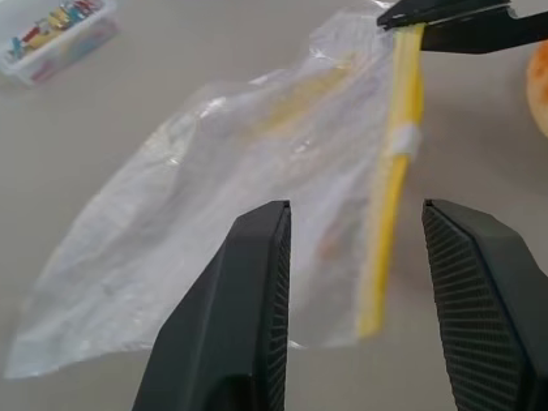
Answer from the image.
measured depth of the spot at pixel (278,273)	7.5 centimetres.
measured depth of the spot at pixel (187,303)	7.3 centimetres.
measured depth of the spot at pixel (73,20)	42.0 centimetres.
